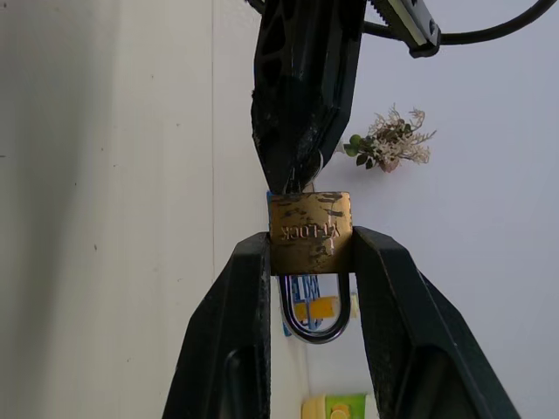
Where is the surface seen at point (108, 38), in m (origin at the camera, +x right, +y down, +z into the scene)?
(-0.101, -0.103, 0.206)

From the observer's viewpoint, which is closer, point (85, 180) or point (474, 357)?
point (474, 357)

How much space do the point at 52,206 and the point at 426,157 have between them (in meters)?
0.635

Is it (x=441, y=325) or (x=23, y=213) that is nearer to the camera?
(x=441, y=325)

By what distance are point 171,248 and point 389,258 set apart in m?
0.190

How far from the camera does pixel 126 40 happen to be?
221 millimetres

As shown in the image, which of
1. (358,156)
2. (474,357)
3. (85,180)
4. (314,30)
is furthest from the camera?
(358,156)

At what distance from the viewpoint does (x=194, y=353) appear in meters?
0.061

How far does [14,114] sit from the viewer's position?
13.8 centimetres

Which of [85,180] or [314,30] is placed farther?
[85,180]

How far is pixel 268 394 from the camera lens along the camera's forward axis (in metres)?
0.071

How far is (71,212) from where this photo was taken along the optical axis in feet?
0.516

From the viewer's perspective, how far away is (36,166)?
0.469 feet

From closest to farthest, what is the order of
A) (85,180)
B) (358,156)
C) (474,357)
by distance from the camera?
(474,357) → (85,180) → (358,156)

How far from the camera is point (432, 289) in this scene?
69mm

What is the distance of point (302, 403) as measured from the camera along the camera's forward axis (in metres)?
0.563

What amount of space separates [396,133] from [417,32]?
22.11 inches

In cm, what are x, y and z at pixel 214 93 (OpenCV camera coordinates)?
(-6.5, -12.2, 36.5)

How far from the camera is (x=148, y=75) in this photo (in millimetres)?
240

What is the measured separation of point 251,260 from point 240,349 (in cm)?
2.3

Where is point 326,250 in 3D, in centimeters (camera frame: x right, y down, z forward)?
(1.4, 1.2, 9.8)

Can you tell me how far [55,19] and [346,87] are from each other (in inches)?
6.01
